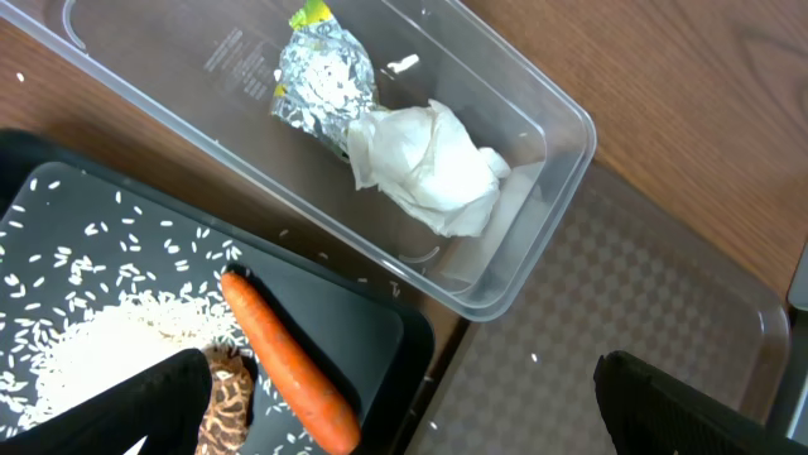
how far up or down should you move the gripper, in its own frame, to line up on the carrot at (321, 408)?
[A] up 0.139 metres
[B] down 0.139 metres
B
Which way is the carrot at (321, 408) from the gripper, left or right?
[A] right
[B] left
B
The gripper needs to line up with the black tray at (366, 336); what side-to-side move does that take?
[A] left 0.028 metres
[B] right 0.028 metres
A
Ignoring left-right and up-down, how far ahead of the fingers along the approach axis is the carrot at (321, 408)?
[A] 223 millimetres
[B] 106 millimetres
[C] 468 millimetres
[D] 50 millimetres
B
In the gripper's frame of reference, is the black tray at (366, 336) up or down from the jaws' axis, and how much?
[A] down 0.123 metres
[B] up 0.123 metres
A
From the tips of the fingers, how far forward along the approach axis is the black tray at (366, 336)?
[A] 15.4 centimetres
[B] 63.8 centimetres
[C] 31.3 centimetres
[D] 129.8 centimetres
A
